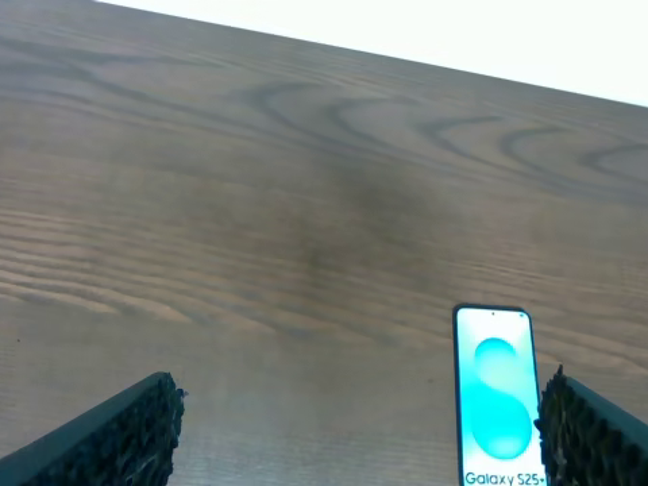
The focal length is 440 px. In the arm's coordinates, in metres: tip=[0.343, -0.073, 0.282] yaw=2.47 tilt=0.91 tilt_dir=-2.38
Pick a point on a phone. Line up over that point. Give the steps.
Phone: pixel (492, 328)
Going straight down, the gripper lands at: (297, 434)
Offset right in the picture ≈ 0.172 m
Offset up in the picture ≈ 0.093 m
Picture right, in the arm's axes = (cos(yaw), sin(yaw)) = (cos(2.47), sin(2.47)) = (-0.783, 0.622)
Picture up, in the arm's axes = (-sin(yaw), cos(yaw)) = (-0.622, -0.783)
Move = offset right × picture right + offset up × picture up = 0.172 × (-0.783, 0.622) + 0.093 × (-0.622, -0.783) = (-0.193, 0.034) m
Goal = tip + move = (0.343, -0.073) + (-0.193, 0.034) = (0.150, -0.039) m
Length of the move = √((-0.193)² + 0.034²) = 0.196 m
Already lined up (within 0.02 m)? 0.196 ≥ 0.02, so no
